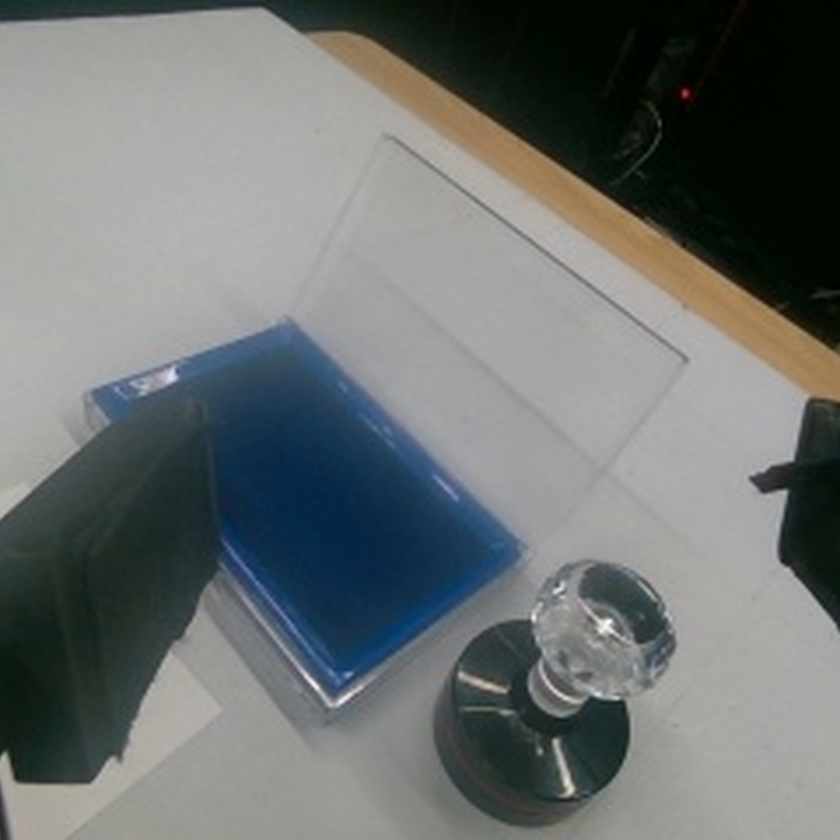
[request] I'm wondering whether the crystal knob is less wide than 2 cm. Return a boolean.
[reply] false
[request] What's the distance to the crystal knob from the camera position? (in centimetres) Roughly is fine. Just the number.
[reply] 18
